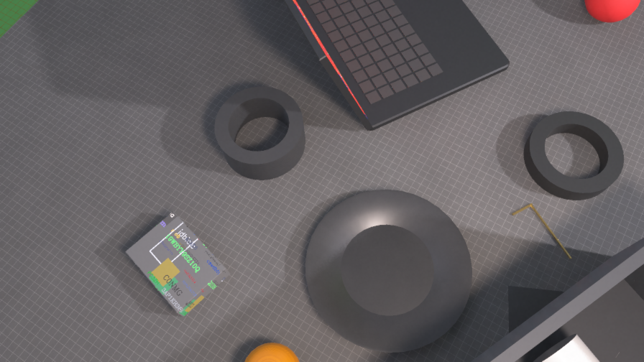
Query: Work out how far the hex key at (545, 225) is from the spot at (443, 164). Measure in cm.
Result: I get 14.2 cm.
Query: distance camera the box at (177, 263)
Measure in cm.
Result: The depth is 61.9 cm.
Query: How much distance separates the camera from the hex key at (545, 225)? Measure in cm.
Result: 64.7 cm or so.
